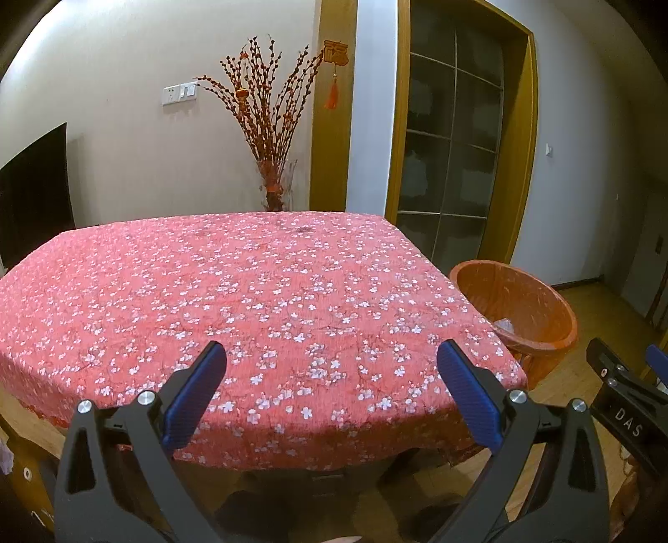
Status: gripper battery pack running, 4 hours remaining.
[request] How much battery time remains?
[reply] 4 hours
[request] Do you think the desk at x=251, y=293 or the spot at pixel x=510, y=177 is closer to the camera?
[reply] the desk at x=251, y=293
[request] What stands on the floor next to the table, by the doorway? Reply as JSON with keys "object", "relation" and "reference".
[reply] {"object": "orange-brown bin", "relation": "next to", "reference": "table"}
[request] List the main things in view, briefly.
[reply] Covered table, two grippers, bin, branches in vase, glass door, wall switch, dark screen
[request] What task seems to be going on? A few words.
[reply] Unclear; grippers open, holding nothing
